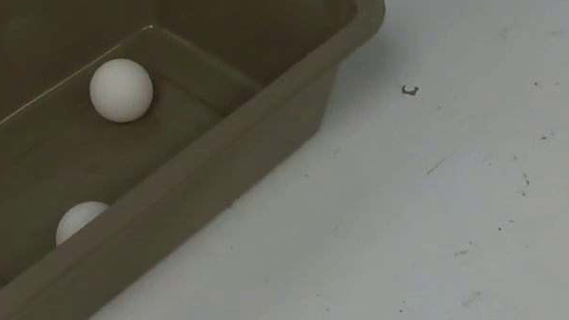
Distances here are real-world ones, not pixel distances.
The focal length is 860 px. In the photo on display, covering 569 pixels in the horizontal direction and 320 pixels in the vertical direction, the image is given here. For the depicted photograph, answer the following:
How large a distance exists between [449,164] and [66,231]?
0.233 m

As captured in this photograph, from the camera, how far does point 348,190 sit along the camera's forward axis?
1.706 ft

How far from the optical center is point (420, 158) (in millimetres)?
539

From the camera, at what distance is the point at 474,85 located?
59.0 cm

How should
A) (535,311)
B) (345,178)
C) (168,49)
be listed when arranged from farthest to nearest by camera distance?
(168,49)
(345,178)
(535,311)

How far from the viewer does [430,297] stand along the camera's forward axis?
464 mm

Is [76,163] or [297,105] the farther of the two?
[76,163]

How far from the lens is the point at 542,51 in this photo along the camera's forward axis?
2.017 feet

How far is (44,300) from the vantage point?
38.3 cm

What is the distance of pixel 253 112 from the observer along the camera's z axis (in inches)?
16.97

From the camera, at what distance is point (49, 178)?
0.522m

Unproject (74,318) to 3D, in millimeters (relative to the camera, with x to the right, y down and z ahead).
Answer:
(-108, 82, 431)

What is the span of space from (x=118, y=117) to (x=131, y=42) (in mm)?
95

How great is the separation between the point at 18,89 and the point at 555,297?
348 millimetres

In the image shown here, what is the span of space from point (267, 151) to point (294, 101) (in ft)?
0.148

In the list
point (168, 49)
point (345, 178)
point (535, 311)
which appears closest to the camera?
point (535, 311)

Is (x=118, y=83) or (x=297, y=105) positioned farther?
(x=118, y=83)

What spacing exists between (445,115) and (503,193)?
2.85 inches

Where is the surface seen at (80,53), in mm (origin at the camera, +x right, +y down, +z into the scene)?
(-140, -74, 585)

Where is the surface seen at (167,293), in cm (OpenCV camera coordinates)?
(-6.3, 7.3, 46.2)

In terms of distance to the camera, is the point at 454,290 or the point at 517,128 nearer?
the point at 454,290

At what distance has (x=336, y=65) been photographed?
1.528ft

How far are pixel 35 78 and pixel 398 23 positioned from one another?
26.1cm
